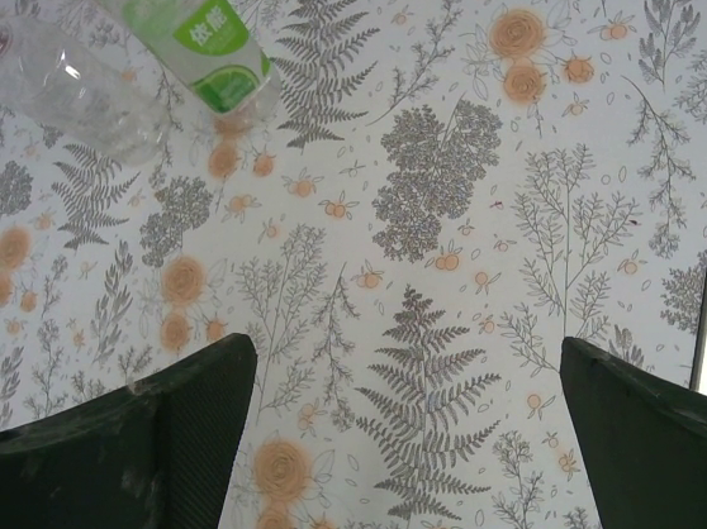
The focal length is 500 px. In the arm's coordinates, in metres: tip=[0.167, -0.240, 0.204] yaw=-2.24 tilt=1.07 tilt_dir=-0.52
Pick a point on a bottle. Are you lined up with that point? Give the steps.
Bottle: at (55, 82)
Where the gripper would land if it went straight down: (484, 360)
Error right in the image ≈ -0.280 m
Error up in the image ≈ 0.189 m
Image right, in the arm's axes = (cos(yaw), sin(yaw)) = (cos(-2.24), sin(-2.24)) = (-0.620, -0.784)
Image up, in the arm's axes = (-sin(yaw), cos(yaw)) = (0.784, -0.620)
Move = error right × image right + error up × image up = -0.280 × (-0.620, -0.784) + 0.189 × (0.784, -0.620) = (0.322, 0.102) m
New position = tip + move = (0.167, -0.240) + (0.322, 0.102) = (0.489, -0.138) m
Length of the move = √(0.322² + 0.102²) = 0.338 m
Lined up (within 0.02 m)? 0.338 ≥ 0.02, so no
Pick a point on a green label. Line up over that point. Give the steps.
Green label: at (216, 32)
Where the gripper would land if it went straight down: (484, 360)
Error right in the image ≈ -0.152 m
Error up in the image ≈ 0.204 m
Image right, in the arm's axes = (cos(yaw), sin(yaw)) = (cos(-2.24), sin(-2.24)) = (-0.620, -0.784)
Image up, in the arm's axes = (-sin(yaw), cos(yaw)) = (0.784, -0.620)
Move = error right × image right + error up × image up = -0.152 × (-0.620, -0.784) + 0.204 × (0.784, -0.620) = (0.254, -0.007) m
New position = tip + move = (0.167, -0.240) + (0.254, -0.007) = (0.421, -0.247) m
Length of the move = √(0.254² + (-0.007)²) = 0.254 m
Already lined up (within 0.02 m)? 0.254 ≥ 0.02, so no
